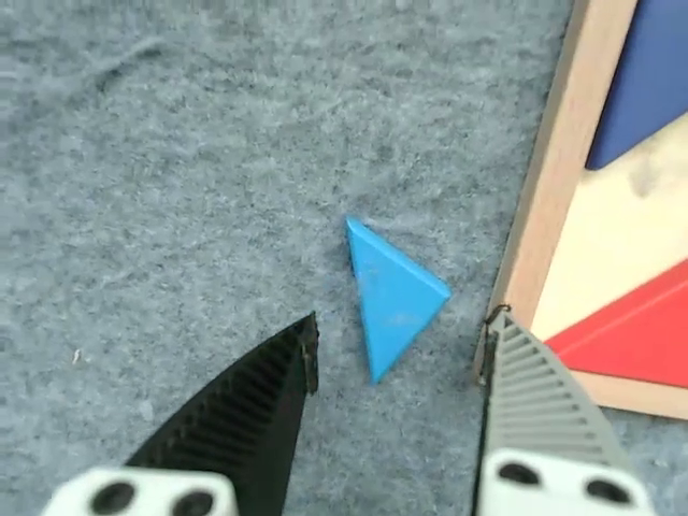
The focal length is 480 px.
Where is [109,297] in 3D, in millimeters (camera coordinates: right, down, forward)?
(-67, 11, 139)

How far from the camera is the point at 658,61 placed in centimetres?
11.2

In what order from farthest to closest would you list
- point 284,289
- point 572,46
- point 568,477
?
point 284,289 → point 572,46 → point 568,477

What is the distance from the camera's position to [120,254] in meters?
0.135

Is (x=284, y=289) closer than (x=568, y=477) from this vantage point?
No

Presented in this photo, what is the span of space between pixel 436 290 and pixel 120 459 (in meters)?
0.112

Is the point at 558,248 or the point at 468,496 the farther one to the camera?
the point at 468,496

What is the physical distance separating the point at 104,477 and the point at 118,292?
0.246ft

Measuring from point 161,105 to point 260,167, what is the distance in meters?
0.029

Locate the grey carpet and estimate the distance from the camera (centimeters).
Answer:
[195,129], 12.5 centimeters

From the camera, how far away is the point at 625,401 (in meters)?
0.134

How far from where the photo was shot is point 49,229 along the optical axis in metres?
0.134

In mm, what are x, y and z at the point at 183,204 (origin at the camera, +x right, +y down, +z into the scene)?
(-43, -15, 131)

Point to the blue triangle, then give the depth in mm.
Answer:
(393, 296), 130 mm

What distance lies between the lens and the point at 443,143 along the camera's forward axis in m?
0.125

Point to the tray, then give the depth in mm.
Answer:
(548, 183), 120 mm

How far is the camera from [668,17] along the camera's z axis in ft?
0.358

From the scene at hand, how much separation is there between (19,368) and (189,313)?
0.184 feet

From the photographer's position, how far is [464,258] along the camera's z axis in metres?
0.133

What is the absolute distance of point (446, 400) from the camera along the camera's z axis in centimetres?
14.6
